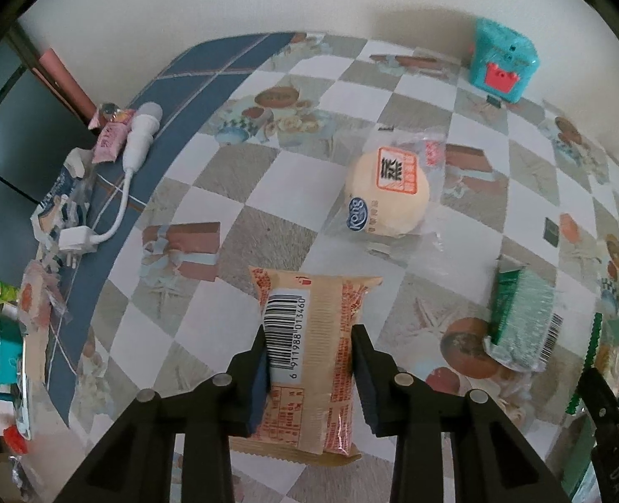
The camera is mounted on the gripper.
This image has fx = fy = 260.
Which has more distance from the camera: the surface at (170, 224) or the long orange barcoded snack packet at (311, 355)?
the surface at (170, 224)
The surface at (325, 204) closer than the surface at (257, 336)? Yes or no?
no
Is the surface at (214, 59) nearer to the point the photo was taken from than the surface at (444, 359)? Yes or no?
no
